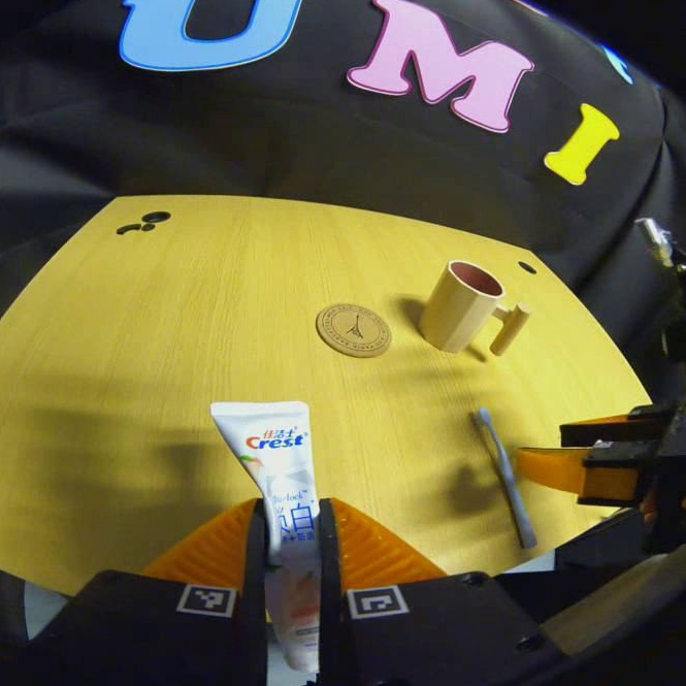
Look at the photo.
**Question:** Would you mind estimating how wide the coaster is? Round it.
**Answer:** Width-wise, the coaster comes in at 9 centimetres.

**Question:** Which one is deeper in the image, the coaster or the white toothpaste tube?
**Answer:** Between the white toothpaste tube and the coaster, the greater distance from the camera belongs to the coaster.

